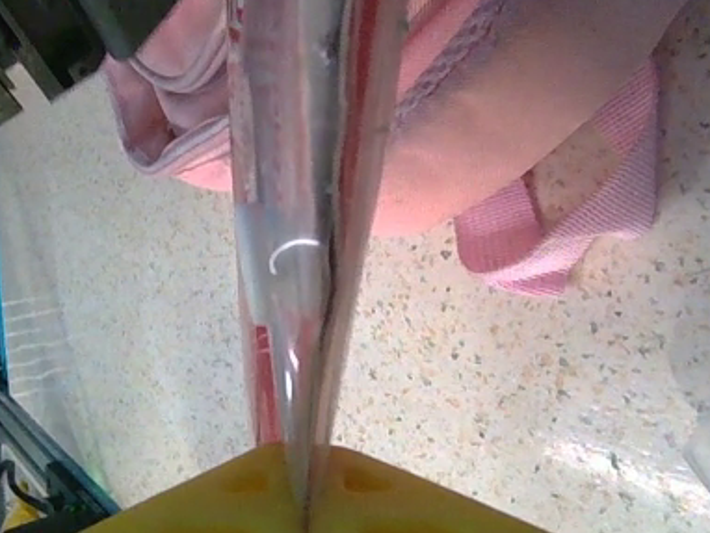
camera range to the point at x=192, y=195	380 mm
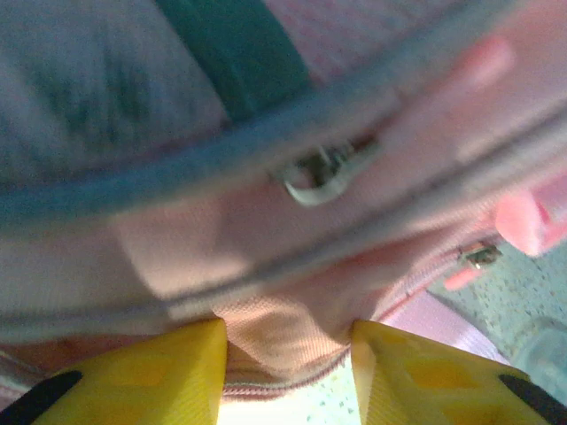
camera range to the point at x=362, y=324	86 mm
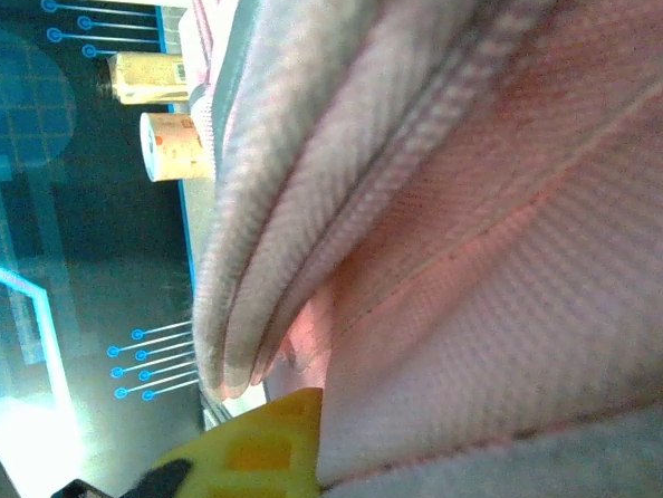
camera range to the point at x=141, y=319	708 mm
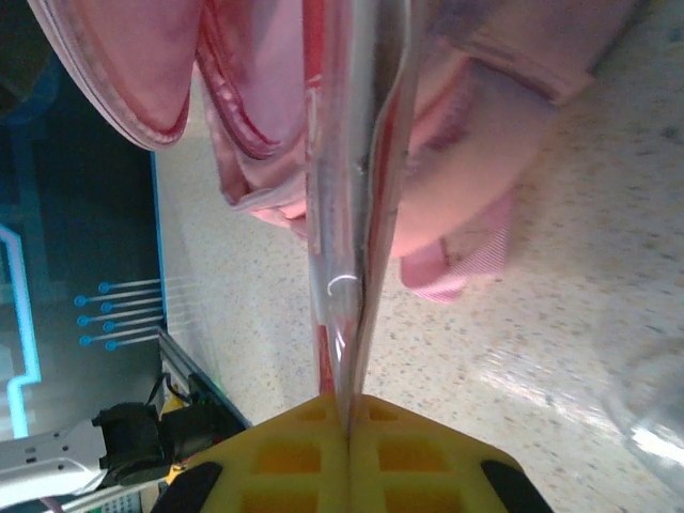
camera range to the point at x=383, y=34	69 mm
